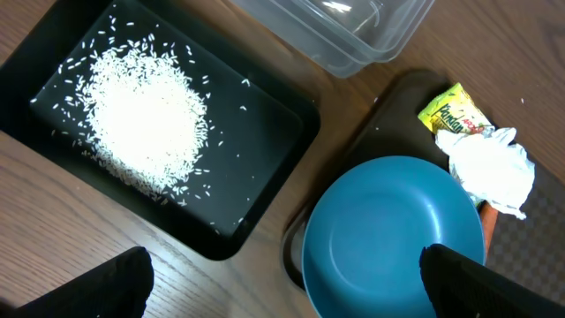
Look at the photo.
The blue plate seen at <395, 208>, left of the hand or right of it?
right
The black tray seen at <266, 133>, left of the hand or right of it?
left
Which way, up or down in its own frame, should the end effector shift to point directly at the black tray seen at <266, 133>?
down
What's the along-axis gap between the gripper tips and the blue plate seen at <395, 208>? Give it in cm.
approx. 21.0cm
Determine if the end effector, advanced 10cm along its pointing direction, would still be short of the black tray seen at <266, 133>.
yes
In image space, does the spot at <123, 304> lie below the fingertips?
yes
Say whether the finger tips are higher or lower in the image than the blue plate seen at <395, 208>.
lower
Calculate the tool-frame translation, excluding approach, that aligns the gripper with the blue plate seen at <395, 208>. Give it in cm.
right 13.2cm / down 12.9cm
